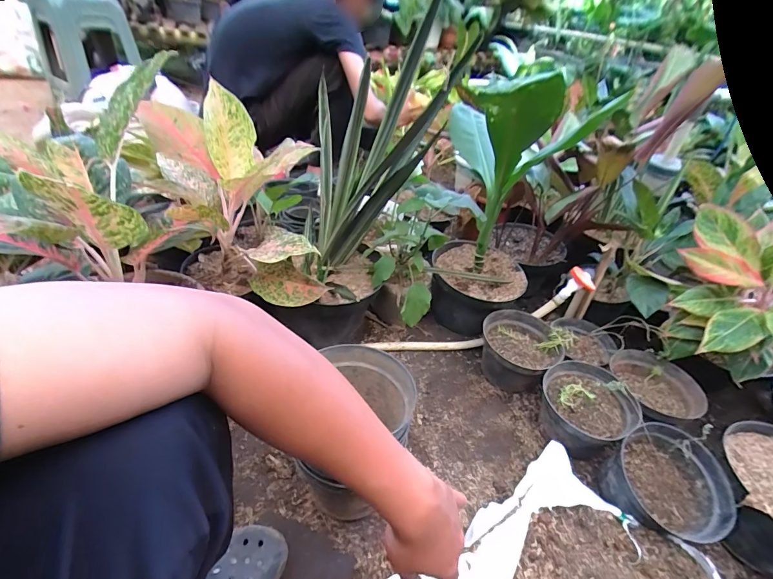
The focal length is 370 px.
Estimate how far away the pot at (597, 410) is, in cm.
75.4
